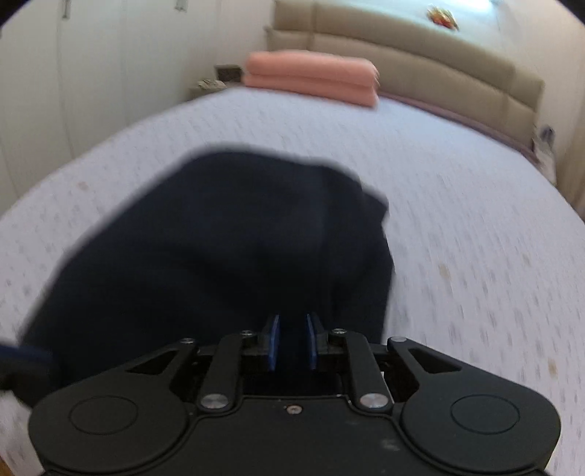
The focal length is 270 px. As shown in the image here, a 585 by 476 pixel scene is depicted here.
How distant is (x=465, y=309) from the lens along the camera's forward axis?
265 millimetres

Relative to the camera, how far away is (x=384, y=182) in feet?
1.544

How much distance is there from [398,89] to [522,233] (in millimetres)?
1274

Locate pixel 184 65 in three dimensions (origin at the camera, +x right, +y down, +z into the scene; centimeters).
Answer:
(-73.6, -126.3, 134.9)

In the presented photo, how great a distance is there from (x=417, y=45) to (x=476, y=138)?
2.236ft

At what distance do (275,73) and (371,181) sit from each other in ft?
2.798

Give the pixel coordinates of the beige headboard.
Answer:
(421, 59)

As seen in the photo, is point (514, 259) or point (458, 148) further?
point (458, 148)

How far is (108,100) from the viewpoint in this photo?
0.944 meters

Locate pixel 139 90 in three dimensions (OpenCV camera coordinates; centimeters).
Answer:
(-87.2, -92.5, 110.8)

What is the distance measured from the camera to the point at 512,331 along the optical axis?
0.244 metres

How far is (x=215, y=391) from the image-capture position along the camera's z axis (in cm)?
6.2

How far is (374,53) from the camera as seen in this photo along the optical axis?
4.001 ft

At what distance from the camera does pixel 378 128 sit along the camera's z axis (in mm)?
758

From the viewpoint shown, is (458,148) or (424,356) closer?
(424,356)

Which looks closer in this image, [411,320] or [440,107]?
[411,320]

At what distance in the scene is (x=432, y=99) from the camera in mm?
1271

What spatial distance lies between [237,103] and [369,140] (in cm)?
48.2
